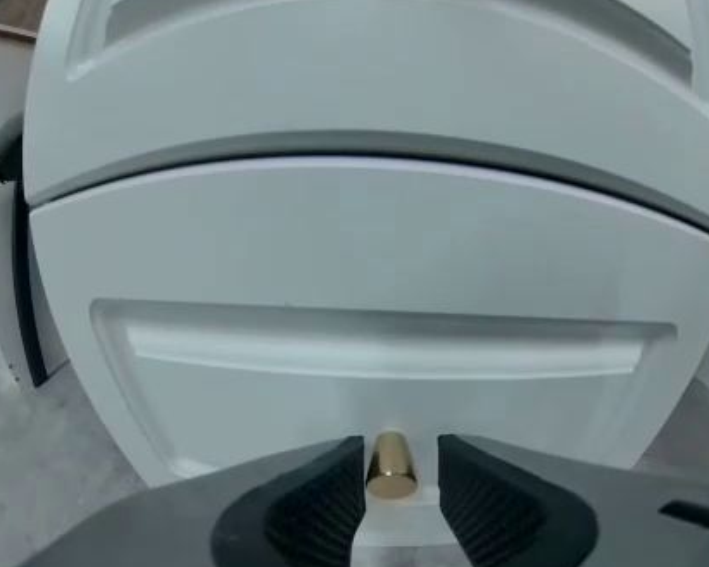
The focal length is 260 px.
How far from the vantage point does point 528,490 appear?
1.92 inches

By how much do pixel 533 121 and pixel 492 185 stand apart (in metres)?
0.02

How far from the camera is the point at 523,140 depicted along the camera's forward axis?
0.204 ft

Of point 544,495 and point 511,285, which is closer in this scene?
point 544,495

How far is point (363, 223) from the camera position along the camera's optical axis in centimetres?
7.8

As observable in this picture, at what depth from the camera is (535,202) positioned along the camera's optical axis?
0.07 m

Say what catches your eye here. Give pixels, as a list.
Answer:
- bottom drawer (380, 338)

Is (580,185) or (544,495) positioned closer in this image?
(544,495)

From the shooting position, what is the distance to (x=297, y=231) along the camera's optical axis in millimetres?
81

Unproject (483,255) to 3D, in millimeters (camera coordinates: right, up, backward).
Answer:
(40, 9, -76)

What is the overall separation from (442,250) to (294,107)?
61mm

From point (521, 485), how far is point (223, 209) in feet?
0.41

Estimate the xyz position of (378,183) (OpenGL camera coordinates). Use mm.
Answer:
(6, 29, -74)

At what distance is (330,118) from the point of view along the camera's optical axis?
69mm

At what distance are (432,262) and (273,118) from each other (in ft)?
0.21

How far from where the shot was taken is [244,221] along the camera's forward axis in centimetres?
8.2

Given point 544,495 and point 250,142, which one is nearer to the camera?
point 544,495

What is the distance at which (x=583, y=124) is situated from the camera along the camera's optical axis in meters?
0.06
